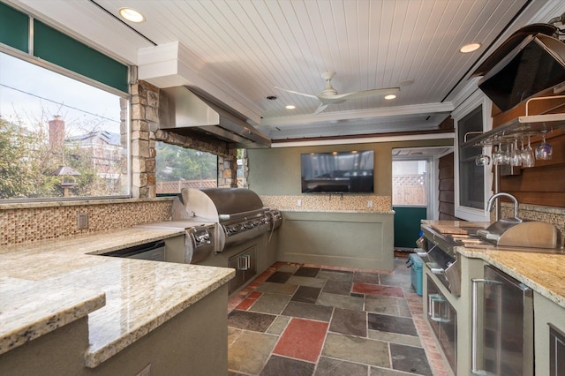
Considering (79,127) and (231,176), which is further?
(231,176)

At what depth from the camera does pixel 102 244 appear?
1673mm

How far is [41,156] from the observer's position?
1.91 m

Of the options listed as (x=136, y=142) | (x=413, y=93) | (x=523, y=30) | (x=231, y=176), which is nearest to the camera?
(x=523, y=30)

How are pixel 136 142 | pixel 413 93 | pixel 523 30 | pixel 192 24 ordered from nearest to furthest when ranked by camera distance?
1. pixel 523 30
2. pixel 192 24
3. pixel 136 142
4. pixel 413 93

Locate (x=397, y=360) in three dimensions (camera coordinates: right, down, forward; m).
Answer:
(0.88, 1.32, 2.04)

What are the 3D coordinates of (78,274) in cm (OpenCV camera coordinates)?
(-81, 34, 105)

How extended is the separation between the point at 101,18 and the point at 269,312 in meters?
3.03

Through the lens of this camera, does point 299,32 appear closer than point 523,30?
No

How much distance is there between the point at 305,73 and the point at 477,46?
63.1 inches

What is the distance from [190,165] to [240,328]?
2.09 m

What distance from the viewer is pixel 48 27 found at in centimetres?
195

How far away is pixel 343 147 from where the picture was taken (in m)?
4.46

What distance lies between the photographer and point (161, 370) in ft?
2.60

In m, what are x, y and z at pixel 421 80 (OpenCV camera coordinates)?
(1.64, -1.26, 3.12)

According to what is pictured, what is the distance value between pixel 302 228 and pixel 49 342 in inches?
163

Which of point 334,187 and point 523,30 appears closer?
point 523,30

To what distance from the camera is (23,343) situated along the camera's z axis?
18.3 inches

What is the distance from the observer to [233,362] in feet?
6.58

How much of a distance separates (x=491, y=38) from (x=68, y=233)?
3.75 meters

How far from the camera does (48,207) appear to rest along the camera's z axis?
1826mm

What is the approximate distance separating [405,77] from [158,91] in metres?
2.76

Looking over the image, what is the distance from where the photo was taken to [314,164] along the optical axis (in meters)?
4.50
